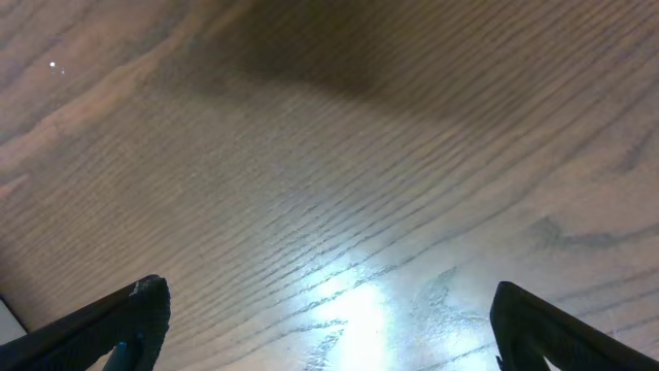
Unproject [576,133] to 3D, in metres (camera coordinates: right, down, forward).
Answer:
(0.131, -0.026, 0.173)

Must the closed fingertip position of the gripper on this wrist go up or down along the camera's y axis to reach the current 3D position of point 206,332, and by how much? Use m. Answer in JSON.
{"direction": "down", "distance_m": 0.059}

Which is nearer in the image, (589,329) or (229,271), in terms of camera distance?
(589,329)

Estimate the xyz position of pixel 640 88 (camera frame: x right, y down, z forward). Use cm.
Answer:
(15.9, -4.8, 16.7)

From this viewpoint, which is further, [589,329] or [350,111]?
[350,111]

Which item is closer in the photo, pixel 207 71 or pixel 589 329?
pixel 589 329

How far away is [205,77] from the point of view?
181mm

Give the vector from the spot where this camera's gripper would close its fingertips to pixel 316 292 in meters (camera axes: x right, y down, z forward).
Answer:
(-0.006, 0.030, 0.105)

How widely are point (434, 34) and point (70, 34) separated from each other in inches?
7.73

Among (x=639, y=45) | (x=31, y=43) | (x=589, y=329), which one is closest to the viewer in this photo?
(x=589, y=329)

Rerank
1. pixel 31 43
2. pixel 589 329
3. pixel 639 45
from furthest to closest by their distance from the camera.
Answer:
pixel 31 43 → pixel 639 45 → pixel 589 329

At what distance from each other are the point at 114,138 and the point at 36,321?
0.138 meters

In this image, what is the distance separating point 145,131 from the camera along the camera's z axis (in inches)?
7.45

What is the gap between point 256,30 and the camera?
0.574ft

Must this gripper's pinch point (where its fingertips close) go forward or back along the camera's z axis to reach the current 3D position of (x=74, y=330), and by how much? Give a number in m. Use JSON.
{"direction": "back", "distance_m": 0.032}

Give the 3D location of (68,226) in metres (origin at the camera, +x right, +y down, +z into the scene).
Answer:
(-0.159, 0.026, 0.204)

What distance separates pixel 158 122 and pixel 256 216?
3.04 inches

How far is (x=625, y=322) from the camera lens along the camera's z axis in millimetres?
191

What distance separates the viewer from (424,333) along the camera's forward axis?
20.0 cm

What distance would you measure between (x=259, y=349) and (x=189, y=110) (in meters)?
0.151

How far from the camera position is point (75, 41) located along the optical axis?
0.599ft

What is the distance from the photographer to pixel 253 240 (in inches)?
7.75

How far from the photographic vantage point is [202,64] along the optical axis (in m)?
0.180

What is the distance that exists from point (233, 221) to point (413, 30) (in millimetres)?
143

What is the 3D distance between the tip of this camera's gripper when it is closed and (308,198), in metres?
0.099

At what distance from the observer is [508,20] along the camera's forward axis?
0.543ft

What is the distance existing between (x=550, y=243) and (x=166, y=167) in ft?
0.728
